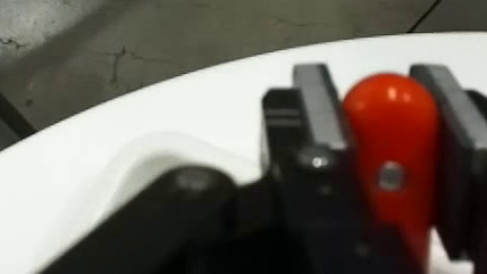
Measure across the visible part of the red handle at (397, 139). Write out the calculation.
Physical span ≈ 3.4 cm
Opposite edges: (382, 73), (426, 258)
Span in the image = sqrt((426 - 382)^2 + (258 - 73)^2) = 190 px
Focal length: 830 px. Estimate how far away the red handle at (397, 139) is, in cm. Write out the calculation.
Depth = focal length * physical span / span in the image = 830 * 3.4 / 190 = 14.9 cm
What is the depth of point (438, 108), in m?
0.15
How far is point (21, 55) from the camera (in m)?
1.47
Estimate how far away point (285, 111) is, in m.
0.15
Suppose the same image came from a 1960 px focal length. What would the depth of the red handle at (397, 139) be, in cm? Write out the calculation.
Depth = focal length * physical span / span in the image = 1960 * 3.4 / 190 = 35.1 cm
